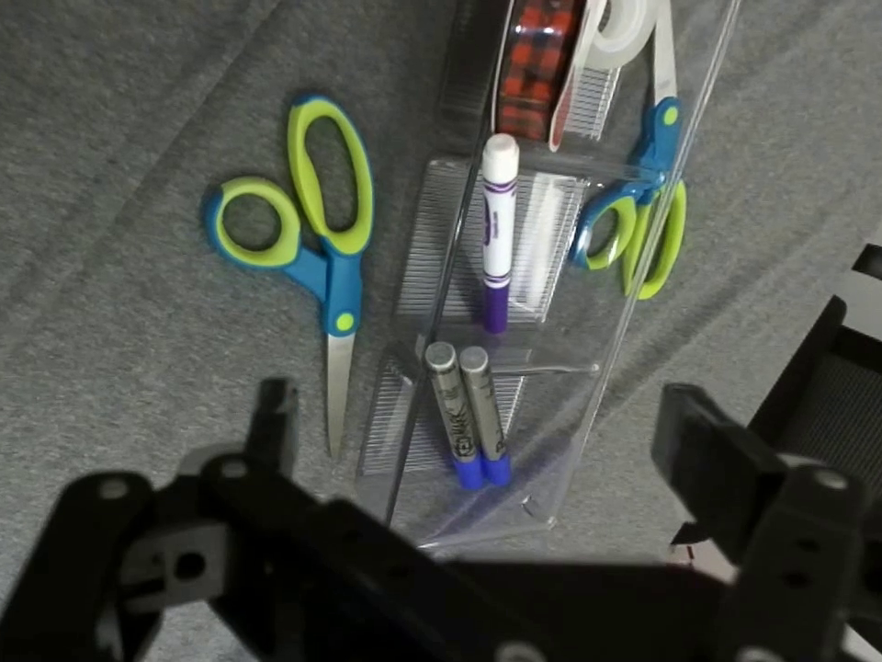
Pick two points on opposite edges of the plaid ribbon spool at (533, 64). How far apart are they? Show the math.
Physical size: about 2.5 cm
Edge pixels: (504, 57), (566, 72)
Apparent size = sqrt((566 - 504)^2 + (72 - 57)^2) = 64 px
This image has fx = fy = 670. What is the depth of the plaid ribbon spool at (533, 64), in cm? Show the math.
Depth = focal length * physical size / apparent size = 670 * 2.5 / 64 = 26.2 cm
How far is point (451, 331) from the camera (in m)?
0.399
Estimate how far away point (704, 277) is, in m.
0.479
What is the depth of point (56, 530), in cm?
9.8
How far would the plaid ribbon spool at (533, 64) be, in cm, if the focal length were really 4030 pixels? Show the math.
Depth = focal length * physical size / apparent size = 4030 * 2.5 / 64 = 157.4 cm
